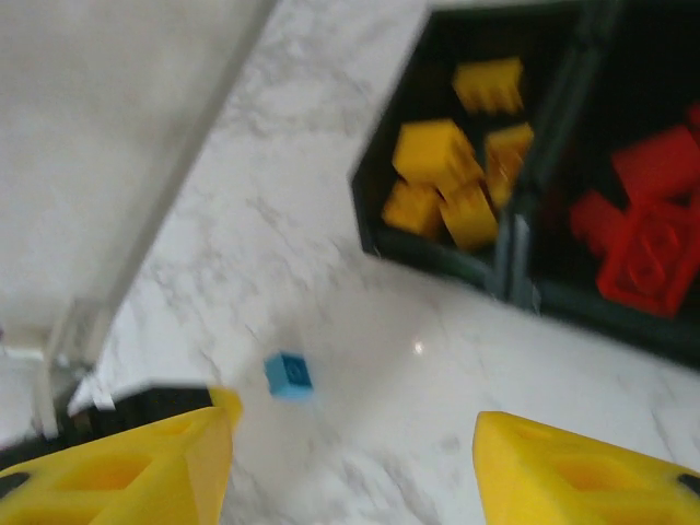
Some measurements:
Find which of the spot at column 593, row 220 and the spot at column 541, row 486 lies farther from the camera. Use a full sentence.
Of the pair the spot at column 593, row 220 and the spot at column 541, row 486, the one farther out is the spot at column 593, row 220.
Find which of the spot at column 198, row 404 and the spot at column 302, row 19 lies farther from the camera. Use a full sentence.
Of the pair the spot at column 198, row 404 and the spot at column 302, row 19, the one farther out is the spot at column 302, row 19.
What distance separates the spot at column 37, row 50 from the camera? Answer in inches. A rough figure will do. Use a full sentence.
The z-distance from the camera to the spot at column 37, row 50 is 19 in.
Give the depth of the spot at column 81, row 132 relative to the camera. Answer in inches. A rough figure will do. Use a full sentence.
The distance between the camera and the spot at column 81, row 132 comes out to 21 in.
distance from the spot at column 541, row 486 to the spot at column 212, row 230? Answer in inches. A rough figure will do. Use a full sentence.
The distance from the spot at column 541, row 486 to the spot at column 212, row 230 is 19 in.
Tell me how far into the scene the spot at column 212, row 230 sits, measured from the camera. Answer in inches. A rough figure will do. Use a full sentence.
Seen from the camera, the spot at column 212, row 230 lies at a depth of 20 in.
